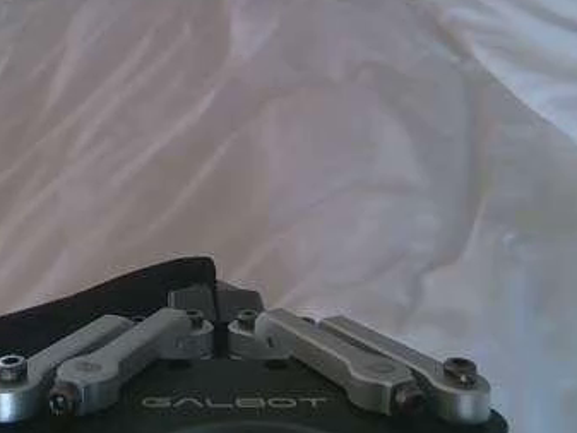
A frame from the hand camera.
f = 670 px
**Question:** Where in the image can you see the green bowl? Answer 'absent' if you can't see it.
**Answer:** absent

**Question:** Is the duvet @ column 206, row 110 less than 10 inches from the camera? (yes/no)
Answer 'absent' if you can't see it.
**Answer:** No.

